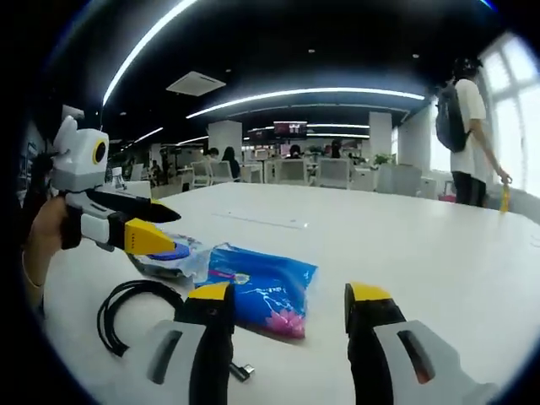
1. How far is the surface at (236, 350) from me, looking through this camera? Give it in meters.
About 0.123 m
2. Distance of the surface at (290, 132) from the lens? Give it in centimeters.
About 318.8 cm
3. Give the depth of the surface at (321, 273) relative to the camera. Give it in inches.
About 9.9 in
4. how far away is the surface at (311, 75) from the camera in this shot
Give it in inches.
About 116.3 in
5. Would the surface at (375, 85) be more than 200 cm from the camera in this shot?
Yes
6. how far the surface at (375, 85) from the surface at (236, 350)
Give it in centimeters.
About 460.8 cm
